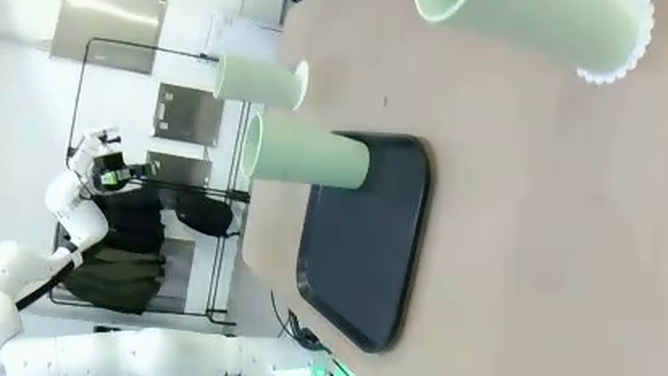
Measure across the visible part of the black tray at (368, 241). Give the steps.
Actual size: about 26.7 cm
Edge pixels: (342, 332), (382, 135)
Apparent size = sqrt((382 - 342)^2 + (332 - 135)^2) = 201 px
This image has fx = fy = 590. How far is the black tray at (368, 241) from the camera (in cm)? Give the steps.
Depth = focal length * actual size / apparent size = 590 * 26.7 / 201 = 78.4 cm
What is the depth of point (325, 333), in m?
0.852
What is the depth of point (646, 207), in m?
0.363
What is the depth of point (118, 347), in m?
1.078
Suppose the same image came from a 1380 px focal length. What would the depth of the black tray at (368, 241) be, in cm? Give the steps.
Depth = focal length * actual size / apparent size = 1380 * 26.7 / 201 = 183.3 cm
